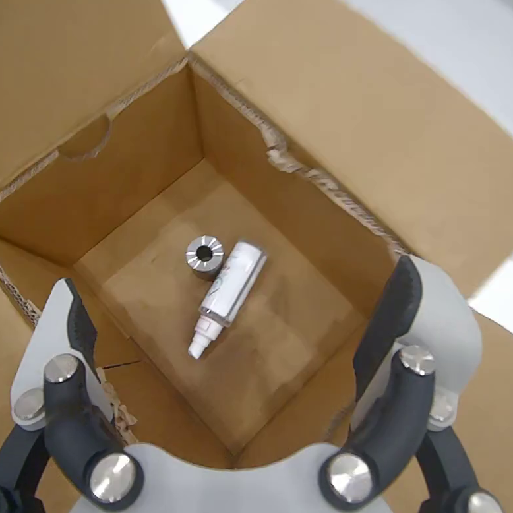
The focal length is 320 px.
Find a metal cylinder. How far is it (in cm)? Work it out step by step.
Pixel: (202, 255)
Edges: (196, 273), (214, 236)
Apparent size = √((214 − 196)² + (273 − 236)²) = 41 px
True size ≈ 4.2 cm
Depth = focal length × true size / apparent size = 320 × 4.2 / 41 = 32.8 cm
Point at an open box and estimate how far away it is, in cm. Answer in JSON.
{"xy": [362, 116], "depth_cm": 25.2}
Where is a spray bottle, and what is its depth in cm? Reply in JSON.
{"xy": [230, 286], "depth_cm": 33.6}
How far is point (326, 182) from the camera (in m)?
0.250
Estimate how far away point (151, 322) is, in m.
0.360
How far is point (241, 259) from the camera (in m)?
0.343
